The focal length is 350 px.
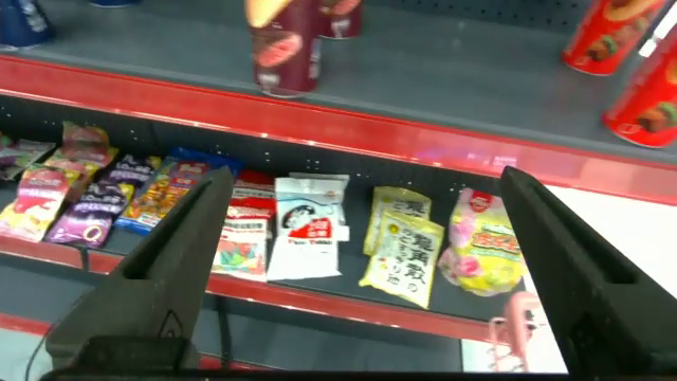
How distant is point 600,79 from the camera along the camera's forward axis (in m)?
0.446

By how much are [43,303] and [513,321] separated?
1.237 m

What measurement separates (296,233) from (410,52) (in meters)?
0.409

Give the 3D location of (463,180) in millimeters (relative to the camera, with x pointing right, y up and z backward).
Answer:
(292, 33, -808)

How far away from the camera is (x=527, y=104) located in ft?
1.275

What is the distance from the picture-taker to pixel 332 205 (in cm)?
74.1

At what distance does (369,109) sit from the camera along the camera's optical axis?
0.349 m

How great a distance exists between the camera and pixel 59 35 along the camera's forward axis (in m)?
0.413

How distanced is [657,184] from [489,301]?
40.0 cm

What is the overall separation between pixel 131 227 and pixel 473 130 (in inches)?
26.75

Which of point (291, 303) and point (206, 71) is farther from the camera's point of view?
point (291, 303)

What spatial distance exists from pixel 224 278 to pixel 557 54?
67.0 cm

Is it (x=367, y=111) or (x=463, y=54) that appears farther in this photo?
(x=463, y=54)

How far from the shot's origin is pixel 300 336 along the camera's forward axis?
0.995 m

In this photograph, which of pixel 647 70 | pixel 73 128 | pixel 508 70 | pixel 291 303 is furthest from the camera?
pixel 73 128

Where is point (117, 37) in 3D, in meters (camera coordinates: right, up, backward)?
(-0.268, 0.192, -0.419)

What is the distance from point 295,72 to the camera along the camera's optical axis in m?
0.330

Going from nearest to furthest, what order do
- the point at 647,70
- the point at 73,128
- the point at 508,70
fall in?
the point at 647,70 < the point at 508,70 < the point at 73,128

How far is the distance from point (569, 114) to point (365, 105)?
9.02 inches

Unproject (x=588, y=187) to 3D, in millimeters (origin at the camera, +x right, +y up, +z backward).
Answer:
(260, 7, -360)

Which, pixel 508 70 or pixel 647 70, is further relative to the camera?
pixel 508 70

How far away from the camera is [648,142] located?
0.350 metres

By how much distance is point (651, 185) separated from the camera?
35.3cm
